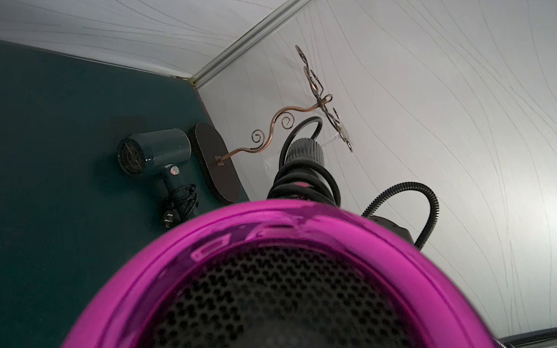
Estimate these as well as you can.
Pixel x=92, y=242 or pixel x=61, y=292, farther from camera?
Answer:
Pixel x=92, y=242.
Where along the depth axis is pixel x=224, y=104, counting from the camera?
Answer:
809 millimetres.
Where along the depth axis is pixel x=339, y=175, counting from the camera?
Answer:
747 millimetres.
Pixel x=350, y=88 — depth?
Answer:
696 millimetres.
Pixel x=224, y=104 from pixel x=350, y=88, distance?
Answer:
380 millimetres.
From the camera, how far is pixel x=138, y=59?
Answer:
576 millimetres.
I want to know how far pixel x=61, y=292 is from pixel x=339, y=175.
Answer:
626 millimetres.
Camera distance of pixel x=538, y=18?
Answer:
555 millimetres.
